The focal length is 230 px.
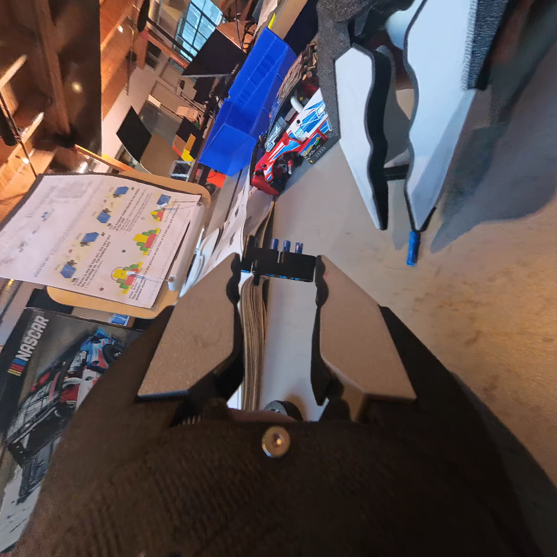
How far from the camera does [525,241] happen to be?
111mm

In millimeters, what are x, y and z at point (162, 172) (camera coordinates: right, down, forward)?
(-928, -849, 1870)

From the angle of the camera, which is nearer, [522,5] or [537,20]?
[522,5]

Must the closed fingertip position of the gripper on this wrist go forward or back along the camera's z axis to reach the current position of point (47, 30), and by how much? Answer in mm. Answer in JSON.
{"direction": "forward", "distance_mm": 3421}

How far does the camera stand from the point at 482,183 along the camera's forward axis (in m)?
0.14

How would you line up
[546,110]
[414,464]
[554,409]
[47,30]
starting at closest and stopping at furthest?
[414,464] < [554,409] < [546,110] < [47,30]

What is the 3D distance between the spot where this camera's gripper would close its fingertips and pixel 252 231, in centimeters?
19.1

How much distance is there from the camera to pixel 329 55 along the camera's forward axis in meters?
0.14

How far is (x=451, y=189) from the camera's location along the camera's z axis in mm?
148

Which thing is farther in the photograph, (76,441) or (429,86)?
(429,86)

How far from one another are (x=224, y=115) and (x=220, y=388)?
0.83 metres

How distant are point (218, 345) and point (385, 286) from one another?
12.9 centimetres

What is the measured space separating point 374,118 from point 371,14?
0.145 ft

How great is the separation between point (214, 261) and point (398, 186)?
0.28 meters

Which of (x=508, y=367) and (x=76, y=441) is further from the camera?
(x=508, y=367)

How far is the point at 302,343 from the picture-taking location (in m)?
0.21

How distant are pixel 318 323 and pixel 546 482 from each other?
0.10 m

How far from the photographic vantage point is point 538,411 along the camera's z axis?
9.0 cm

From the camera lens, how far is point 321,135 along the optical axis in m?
0.29

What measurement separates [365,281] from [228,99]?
772mm

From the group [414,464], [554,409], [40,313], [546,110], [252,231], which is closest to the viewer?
[414,464]

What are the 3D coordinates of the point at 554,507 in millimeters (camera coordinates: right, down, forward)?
(95, 79, 80)

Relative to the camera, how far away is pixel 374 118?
0.446 ft

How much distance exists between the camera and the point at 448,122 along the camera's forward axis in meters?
0.10

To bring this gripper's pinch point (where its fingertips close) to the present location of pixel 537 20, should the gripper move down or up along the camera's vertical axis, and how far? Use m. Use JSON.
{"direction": "up", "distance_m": 0.142}

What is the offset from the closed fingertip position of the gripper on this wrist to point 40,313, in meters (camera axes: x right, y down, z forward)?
(-0.405, 0.074, 0.246)

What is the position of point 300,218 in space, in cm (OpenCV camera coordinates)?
(2.7, -7.5, 29.0)
